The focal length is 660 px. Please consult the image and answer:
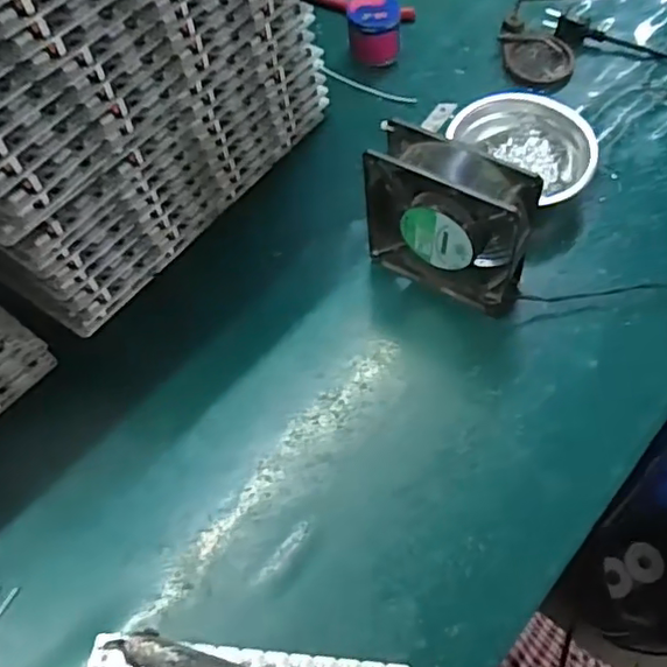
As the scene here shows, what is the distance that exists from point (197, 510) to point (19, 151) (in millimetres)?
245

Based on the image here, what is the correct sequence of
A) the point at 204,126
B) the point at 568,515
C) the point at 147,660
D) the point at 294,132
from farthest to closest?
1. the point at 294,132
2. the point at 204,126
3. the point at 568,515
4. the point at 147,660

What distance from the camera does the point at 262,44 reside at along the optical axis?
0.538 metres

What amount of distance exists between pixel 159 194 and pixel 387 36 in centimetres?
29.0

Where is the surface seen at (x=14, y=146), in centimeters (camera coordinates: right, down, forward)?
(-17.9, -10.5, 41.2)

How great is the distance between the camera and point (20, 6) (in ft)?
1.237

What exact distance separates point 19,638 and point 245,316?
0.266 m

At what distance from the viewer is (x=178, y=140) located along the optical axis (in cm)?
52.2

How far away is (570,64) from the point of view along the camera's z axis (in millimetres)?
655

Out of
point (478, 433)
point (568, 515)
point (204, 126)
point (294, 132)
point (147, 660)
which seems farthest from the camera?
point (294, 132)

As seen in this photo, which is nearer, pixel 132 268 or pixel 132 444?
pixel 132 444

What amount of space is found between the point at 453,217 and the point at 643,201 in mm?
226

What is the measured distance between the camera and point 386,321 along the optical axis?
0.533m

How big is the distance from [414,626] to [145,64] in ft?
1.315

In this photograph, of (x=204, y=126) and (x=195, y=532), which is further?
(x=204, y=126)

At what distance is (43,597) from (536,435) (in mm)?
346

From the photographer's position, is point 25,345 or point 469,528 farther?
point 25,345

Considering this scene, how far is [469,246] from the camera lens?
473 mm

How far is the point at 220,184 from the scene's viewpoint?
58.0 centimetres

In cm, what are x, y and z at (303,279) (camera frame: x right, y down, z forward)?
(-2.2, -4.3, 54.9)

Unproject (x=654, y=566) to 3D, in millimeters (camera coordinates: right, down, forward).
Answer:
(514, 373, 974)

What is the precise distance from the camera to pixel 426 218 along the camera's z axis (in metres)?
0.478

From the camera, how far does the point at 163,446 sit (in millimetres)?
485
